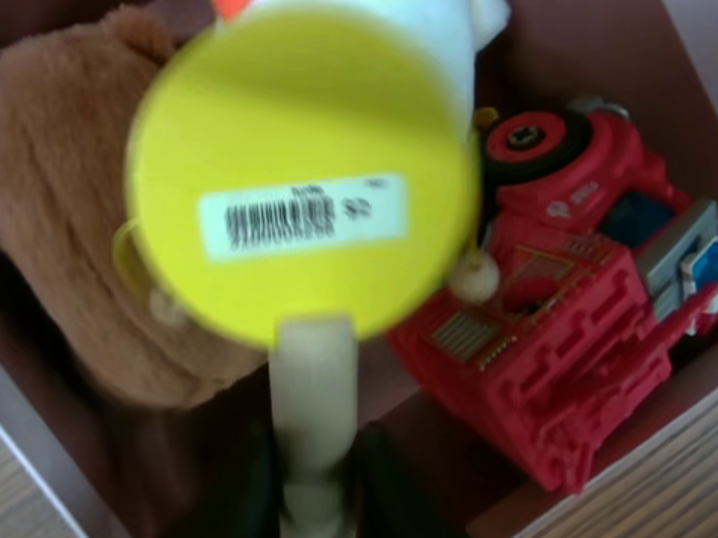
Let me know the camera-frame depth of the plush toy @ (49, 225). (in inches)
I'd estimate 3.8 in.
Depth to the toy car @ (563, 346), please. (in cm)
The camera is 11.9 cm from the toy car @ (563, 346).
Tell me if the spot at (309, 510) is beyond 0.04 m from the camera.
yes
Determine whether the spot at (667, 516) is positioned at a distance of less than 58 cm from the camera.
yes
